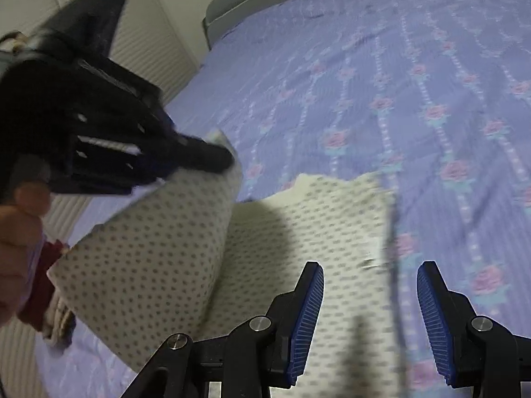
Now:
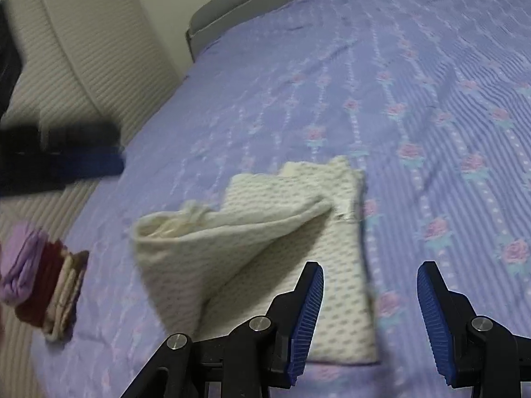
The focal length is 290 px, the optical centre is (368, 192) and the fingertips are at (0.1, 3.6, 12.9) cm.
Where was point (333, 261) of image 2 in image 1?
[359, 307]
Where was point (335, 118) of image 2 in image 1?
[360, 120]
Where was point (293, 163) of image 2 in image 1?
[308, 176]
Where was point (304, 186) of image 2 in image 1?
[320, 208]
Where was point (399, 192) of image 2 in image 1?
[441, 226]
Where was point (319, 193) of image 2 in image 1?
[340, 219]
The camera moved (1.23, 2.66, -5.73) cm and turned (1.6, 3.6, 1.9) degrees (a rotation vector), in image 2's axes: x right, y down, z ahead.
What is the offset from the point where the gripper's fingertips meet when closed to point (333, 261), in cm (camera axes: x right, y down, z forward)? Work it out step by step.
Same point in image 1: (359, 307)
Lens distortion: too large to triangulate
Estimated depth ≈ 21.8 cm
Right of the camera = (x − centre x) × depth ÷ focal length = (333 − 368) × 21.8 ÷ 290 = -2.6 cm
Down from the camera = (y − centre y) × depth ÷ focal length = (261 − 192) × 21.8 ÷ 290 = 5.2 cm
From the fingertips = (right, down, depth) − fingertips = (-2.6, 5.2, 21.8) − (0.1, 3.6, 12.9) = (-2.7, 1.6, 8.9) cm
Would closing now pinch that exact spot? no
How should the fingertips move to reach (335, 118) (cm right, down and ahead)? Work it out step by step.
Same point in image 1: (360, 120)
Lens distortion: too large to triangulate
Estimated depth ≈ 35.7 cm
Right of the camera ≈ -4.2 cm
Down from the camera ≈ -9.4 cm
From the fingertips = (right, down, depth) − fingertips = (-4.2, -9.4, 35.7) − (0.1, 3.6, 12.9) = (-4.3, -13.0, 22.8) cm
Would closing now pinch that exact spot? no
